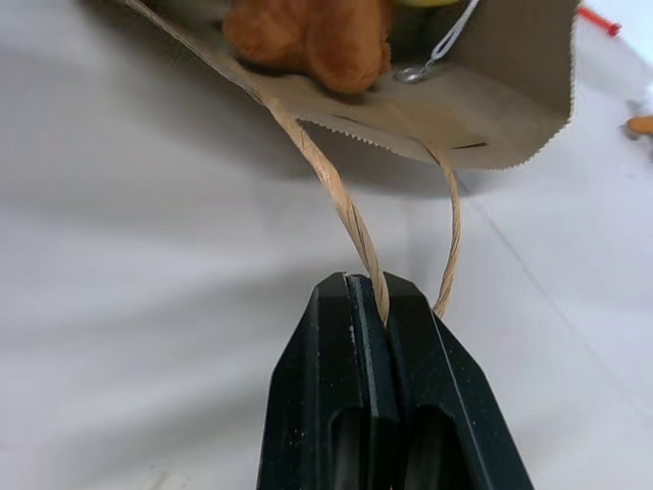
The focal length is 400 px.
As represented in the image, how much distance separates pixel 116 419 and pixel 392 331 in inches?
3.49

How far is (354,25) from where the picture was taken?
163mm

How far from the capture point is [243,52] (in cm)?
16.9

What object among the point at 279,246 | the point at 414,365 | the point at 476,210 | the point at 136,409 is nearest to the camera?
the point at 414,365

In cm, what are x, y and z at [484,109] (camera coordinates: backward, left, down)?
(-19.8, -8.1, -6.7)

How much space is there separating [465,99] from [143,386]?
0.627 ft

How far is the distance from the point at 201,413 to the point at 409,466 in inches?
3.10

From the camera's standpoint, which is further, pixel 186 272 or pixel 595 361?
pixel 595 361

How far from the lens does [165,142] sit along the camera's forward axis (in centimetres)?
15.9

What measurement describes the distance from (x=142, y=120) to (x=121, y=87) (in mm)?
18

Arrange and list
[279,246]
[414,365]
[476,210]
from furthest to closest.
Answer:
1. [476,210]
2. [279,246]
3. [414,365]

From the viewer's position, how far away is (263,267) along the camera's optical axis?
0.151 meters

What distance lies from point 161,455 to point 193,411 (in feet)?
0.045

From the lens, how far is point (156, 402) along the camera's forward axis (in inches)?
4.60

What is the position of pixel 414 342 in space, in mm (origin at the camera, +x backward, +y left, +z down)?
(-65, -15, 16)

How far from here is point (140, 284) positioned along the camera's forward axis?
131mm

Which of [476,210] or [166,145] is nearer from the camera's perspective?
[166,145]

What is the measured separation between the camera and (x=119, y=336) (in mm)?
121

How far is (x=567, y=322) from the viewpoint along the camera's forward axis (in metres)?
0.208

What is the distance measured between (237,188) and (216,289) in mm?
44

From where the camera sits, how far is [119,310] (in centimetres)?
12.5

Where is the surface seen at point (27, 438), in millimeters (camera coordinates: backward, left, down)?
(-102, 75, 50)

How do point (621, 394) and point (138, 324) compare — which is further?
point (621, 394)
